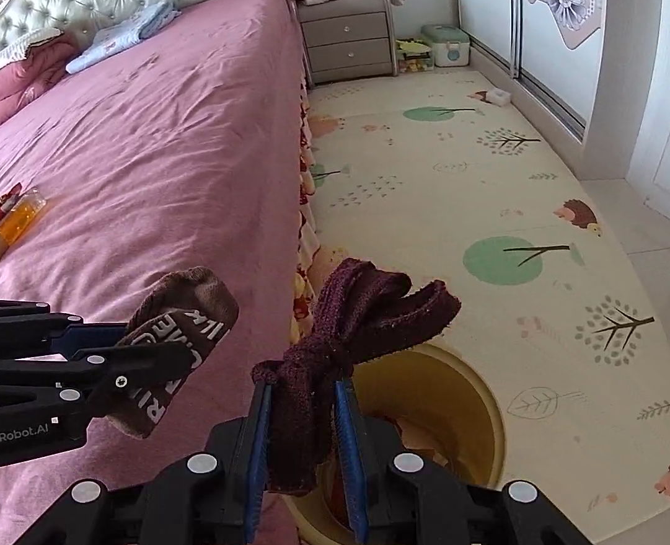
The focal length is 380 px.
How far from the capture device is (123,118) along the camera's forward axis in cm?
53.9

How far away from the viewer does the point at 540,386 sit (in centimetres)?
67.2

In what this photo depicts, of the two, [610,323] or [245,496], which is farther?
[610,323]

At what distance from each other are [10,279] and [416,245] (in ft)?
2.811

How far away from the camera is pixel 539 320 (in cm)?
76.4

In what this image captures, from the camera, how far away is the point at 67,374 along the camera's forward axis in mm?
104

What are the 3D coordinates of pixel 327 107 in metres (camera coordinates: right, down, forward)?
(-0.020, -0.693, 1.498)

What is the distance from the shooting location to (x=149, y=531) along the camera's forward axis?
0.160 feet

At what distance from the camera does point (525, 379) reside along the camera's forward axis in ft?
2.259

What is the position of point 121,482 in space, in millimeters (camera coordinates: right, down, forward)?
(-124, 122, 172)

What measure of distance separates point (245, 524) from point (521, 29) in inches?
65.81

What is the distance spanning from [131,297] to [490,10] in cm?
179.3

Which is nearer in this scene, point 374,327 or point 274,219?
point 374,327

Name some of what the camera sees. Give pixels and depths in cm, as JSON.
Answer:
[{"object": "bed", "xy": [155, 177], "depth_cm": 38.5}, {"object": "yellow bin", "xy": [479, 407], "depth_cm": 44.0}]

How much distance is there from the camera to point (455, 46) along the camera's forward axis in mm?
1612

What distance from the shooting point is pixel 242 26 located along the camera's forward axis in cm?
84.1

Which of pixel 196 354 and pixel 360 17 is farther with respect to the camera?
pixel 360 17

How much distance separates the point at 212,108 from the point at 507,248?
2.486ft
